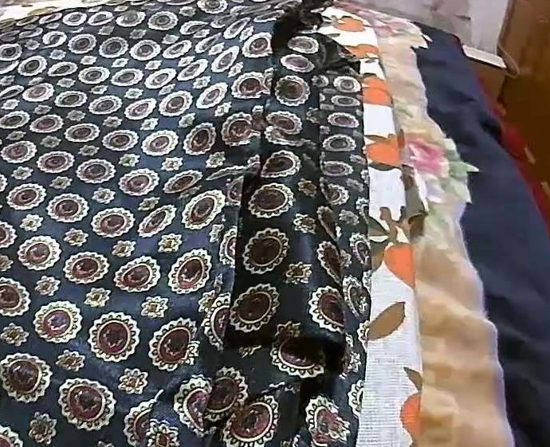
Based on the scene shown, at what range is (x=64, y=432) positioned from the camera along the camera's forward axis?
12.2 centimetres

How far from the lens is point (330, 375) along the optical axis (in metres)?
0.136

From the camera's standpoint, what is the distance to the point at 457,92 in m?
1.095

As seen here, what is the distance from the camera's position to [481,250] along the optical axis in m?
0.643

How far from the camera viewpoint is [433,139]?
2.876 feet

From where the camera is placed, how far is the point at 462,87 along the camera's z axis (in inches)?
44.67

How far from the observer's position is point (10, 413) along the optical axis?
123 mm
